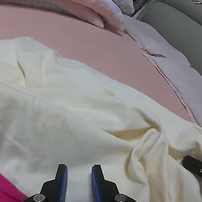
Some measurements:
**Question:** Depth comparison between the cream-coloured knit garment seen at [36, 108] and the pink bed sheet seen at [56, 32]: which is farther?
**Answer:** the pink bed sheet

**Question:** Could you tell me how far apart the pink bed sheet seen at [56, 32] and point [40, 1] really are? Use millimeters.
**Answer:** 323 millimeters

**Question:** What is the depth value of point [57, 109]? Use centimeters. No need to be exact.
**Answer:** 12 centimeters

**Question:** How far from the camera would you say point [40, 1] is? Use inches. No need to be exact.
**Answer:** 23 inches

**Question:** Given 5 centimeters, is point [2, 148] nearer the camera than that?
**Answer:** no

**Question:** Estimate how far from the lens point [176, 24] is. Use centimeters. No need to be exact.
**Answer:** 102 centimeters

